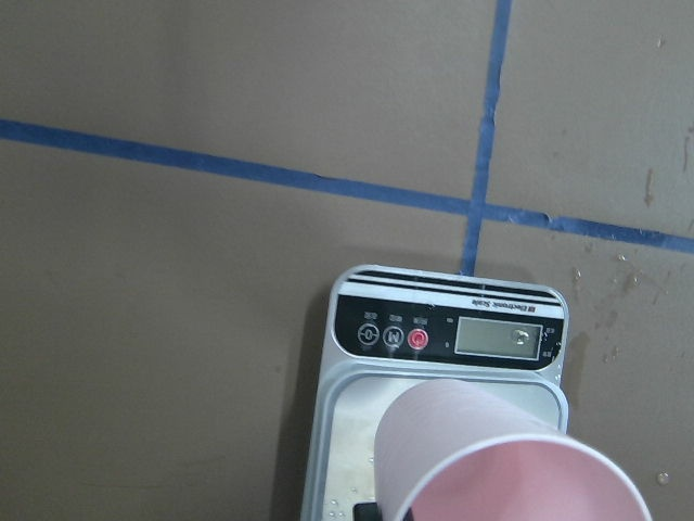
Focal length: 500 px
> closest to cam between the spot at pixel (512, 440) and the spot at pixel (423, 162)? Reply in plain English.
Between the spot at pixel (512, 440) and the spot at pixel (423, 162), the one more in the foreground is the spot at pixel (512, 440).
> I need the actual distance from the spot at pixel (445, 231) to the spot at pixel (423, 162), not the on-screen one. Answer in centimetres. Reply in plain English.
The 3D distance between the spot at pixel (445, 231) and the spot at pixel (423, 162) comes to 4.0 cm.
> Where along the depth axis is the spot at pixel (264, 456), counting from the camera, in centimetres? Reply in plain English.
Relative to the camera, the spot at pixel (264, 456) sits at a depth of 27.2 cm.
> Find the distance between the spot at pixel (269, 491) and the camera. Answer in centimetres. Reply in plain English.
The camera sees the spot at pixel (269, 491) at a depth of 27.4 cm.
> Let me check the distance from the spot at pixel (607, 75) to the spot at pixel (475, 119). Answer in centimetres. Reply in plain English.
In the real scene, the spot at pixel (607, 75) and the spot at pixel (475, 119) are separated by 8.8 cm, point to point.
